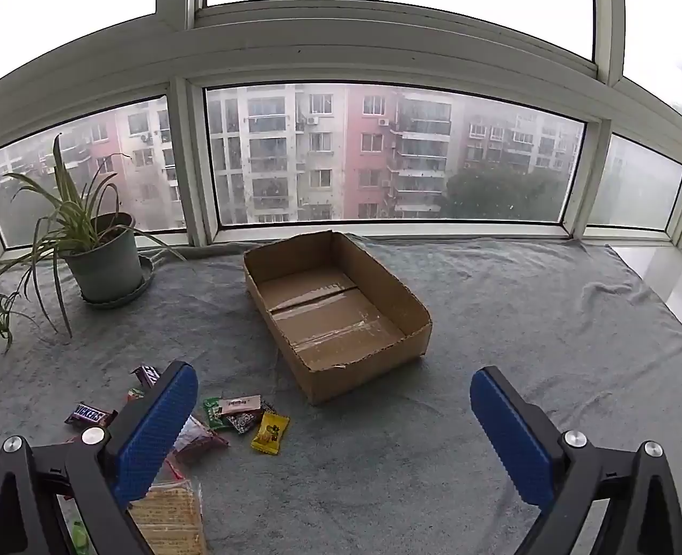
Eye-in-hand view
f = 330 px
- Along the optical axis, what's the offset from the point at (526, 449) to the point at (330, 297)?
- roughly 42.4 cm
- How far back from the lens is the point at (151, 366)?
- roughly 36.8 cm
- The point at (474, 109) vs the point at (390, 21): is the first one farther from the camera? Yes or no?
- yes
- I'm wondering how far the point at (394, 333) is from the point at (151, 366).
- roughly 32.6 cm
- please estimate depth for the point at (394, 333)
- roughly 43.1 cm
- please estimate depth for the point at (539, 98)
- roughly 49.1 cm
- Based on this photo, what's the distance between the point at (390, 21) and the point at (539, 98)?
- roughly 32.1 cm
